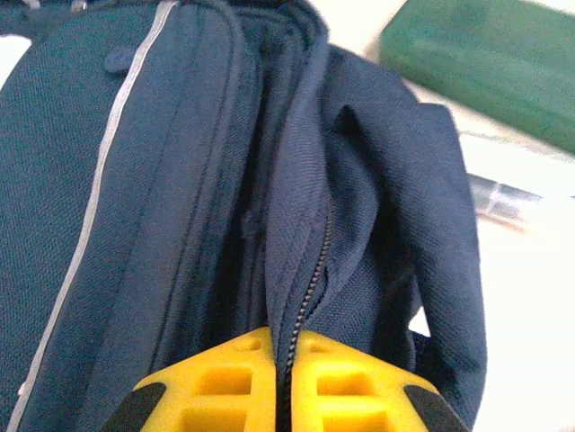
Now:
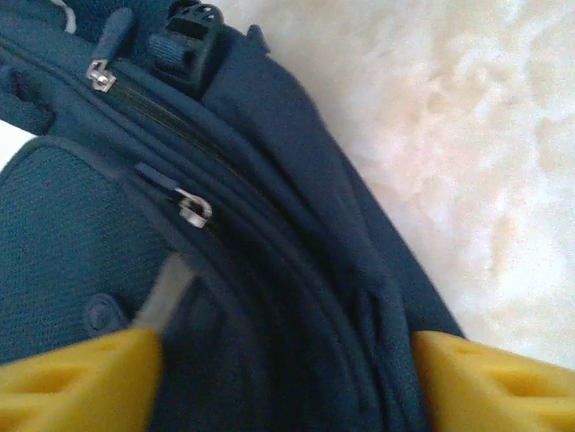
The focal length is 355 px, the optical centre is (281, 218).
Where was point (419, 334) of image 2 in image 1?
on the gripper
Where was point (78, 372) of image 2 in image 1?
on the gripper
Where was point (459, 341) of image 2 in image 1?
on the gripper
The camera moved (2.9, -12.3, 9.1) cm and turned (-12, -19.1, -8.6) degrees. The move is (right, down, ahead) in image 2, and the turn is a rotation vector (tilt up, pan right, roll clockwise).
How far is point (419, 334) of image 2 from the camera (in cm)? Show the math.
In image 1: it moves with the camera, so can't triangulate
Depth by eye ≈ 8.9 cm
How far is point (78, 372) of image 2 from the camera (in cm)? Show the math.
In image 1: it moves with the camera, so can't triangulate
Depth by eye ≈ 7.1 cm
